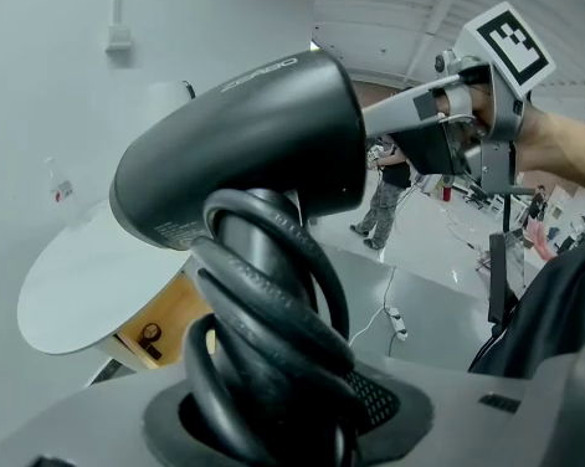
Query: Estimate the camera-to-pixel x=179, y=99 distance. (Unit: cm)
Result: 55 centimetres
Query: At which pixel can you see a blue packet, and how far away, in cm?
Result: I can't find the blue packet in this picture.
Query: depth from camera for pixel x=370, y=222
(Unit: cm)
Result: 209 centimetres
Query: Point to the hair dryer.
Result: x=250, y=154
